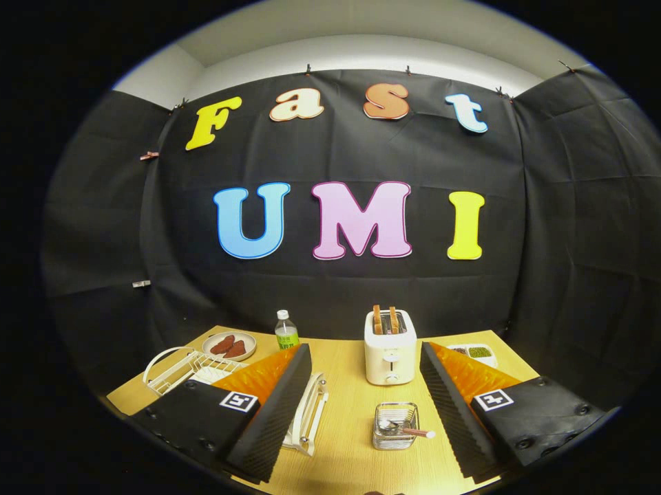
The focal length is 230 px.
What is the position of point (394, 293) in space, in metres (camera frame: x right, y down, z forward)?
(0.225, 0.187, 0.761)

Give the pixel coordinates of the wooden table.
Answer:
[343, 454]

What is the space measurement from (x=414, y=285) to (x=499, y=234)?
1.403ft

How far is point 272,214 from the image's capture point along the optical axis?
79.9cm

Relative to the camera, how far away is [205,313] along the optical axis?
2.875ft

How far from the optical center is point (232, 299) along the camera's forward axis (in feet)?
2.775

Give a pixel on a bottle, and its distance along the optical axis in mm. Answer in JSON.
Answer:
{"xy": [286, 331], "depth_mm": 532}

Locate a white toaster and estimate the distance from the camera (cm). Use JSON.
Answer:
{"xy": [391, 346], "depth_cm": 41.3}

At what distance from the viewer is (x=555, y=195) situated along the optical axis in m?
0.529

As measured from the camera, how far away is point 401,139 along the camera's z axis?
0.733 meters

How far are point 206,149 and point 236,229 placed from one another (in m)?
0.494

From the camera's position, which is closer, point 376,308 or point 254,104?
point 376,308

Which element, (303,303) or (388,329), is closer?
(388,329)

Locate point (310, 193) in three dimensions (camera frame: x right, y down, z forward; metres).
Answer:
(-0.077, -0.219, 0.780)

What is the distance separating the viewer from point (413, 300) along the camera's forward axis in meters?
0.755

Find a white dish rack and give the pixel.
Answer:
(180, 368)

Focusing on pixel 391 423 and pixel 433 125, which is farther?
pixel 433 125

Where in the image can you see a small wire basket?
[396,426]

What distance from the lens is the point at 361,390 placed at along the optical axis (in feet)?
1.433

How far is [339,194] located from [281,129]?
41.4cm

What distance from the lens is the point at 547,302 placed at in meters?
0.555

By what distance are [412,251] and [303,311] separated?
0.468 meters
